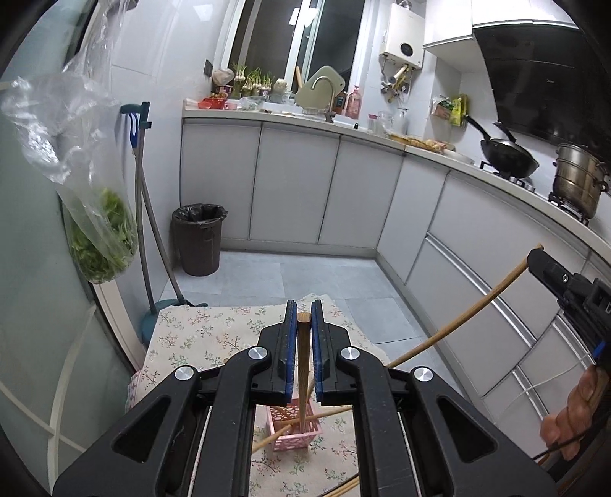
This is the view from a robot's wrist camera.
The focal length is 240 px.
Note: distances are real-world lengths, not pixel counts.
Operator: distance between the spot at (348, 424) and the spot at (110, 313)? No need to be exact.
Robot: 21in
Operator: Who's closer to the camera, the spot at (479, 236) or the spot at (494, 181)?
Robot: The spot at (494, 181)
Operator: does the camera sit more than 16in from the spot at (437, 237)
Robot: Yes
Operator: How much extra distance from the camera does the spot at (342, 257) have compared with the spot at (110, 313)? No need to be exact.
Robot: 46in
